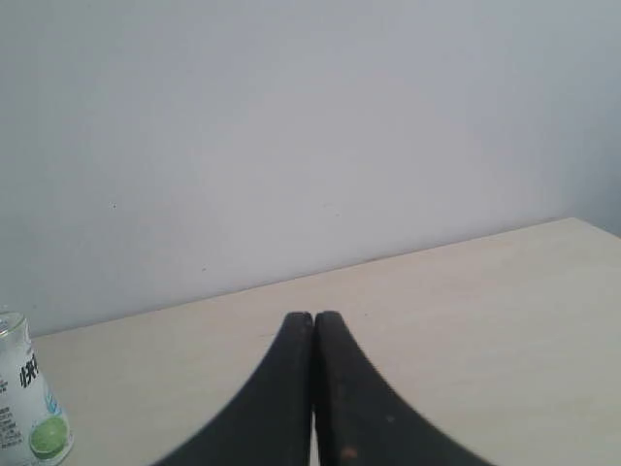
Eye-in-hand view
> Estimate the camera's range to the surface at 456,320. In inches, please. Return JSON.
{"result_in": 19.8}
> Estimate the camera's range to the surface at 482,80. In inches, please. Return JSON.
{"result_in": 23.8}
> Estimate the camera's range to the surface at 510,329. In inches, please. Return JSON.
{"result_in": 18.5}
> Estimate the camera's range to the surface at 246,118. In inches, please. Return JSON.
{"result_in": 23.2}
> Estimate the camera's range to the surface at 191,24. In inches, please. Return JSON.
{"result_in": 21.4}
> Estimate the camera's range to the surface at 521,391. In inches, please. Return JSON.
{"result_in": 15.5}
